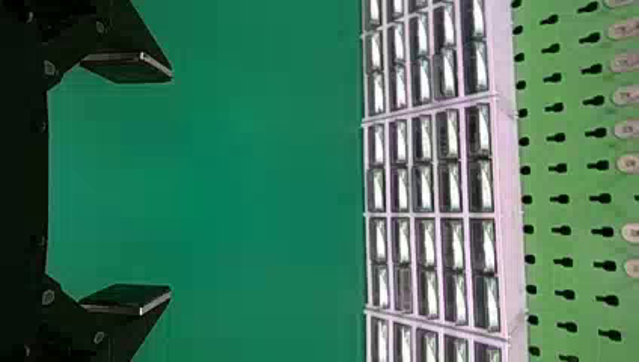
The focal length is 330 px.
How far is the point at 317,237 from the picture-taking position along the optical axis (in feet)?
1.65

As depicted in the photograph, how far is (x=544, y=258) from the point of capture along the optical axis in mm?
523

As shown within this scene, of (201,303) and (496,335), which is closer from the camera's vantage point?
(201,303)

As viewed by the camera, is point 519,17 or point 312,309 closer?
point 312,309

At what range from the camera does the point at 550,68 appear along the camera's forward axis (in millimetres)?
530

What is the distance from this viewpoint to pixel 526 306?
53.4cm

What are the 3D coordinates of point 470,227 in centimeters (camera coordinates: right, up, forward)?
(21.1, -6.1, 45.7)

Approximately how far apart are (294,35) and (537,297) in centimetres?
56.6

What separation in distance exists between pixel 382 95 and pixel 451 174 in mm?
185

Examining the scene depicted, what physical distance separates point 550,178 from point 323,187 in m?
0.37

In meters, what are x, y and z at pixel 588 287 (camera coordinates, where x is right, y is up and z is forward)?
(0.403, -0.156, 0.485)

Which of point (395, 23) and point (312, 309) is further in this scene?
point (395, 23)

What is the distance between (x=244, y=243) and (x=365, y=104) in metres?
0.33

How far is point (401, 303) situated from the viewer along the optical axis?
1.718 ft

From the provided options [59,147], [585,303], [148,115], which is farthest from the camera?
[585,303]

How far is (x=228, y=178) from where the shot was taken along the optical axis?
1.267ft

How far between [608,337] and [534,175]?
0.838 ft

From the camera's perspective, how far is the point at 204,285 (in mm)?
370

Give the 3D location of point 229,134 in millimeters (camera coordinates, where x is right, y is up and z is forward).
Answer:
(-108, 58, 384)

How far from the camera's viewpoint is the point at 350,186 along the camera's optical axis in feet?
1.84

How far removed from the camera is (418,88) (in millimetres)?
526

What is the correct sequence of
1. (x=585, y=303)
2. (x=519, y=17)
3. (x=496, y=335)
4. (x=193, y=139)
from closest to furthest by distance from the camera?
(x=193, y=139), (x=496, y=335), (x=585, y=303), (x=519, y=17)

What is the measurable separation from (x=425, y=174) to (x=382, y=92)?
0.17 m
